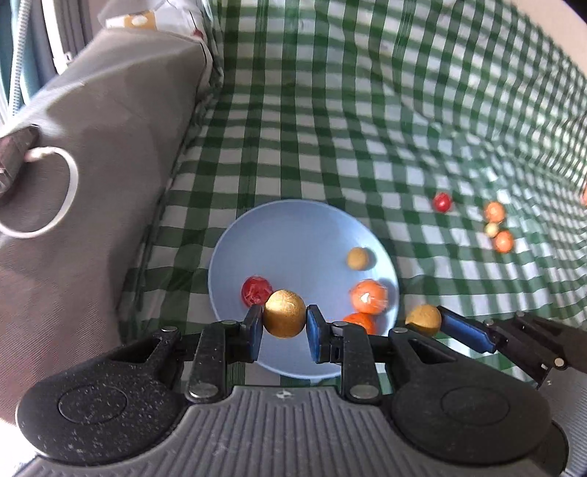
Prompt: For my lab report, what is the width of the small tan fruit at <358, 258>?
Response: 2.6 cm.

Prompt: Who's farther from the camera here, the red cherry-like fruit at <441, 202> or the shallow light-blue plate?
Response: The red cherry-like fruit.

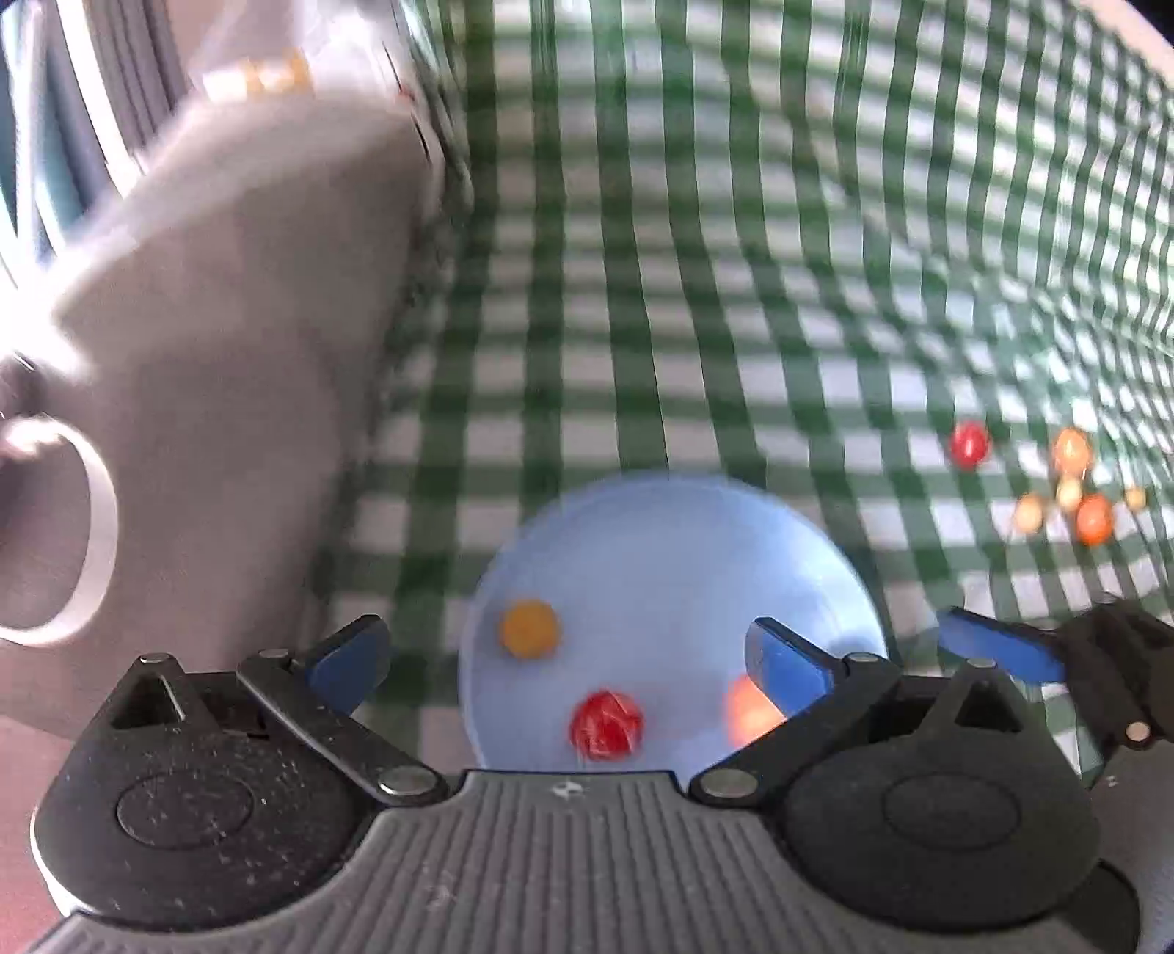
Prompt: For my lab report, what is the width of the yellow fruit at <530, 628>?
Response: 2.8 cm.

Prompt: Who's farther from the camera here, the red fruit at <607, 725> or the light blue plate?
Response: The light blue plate.

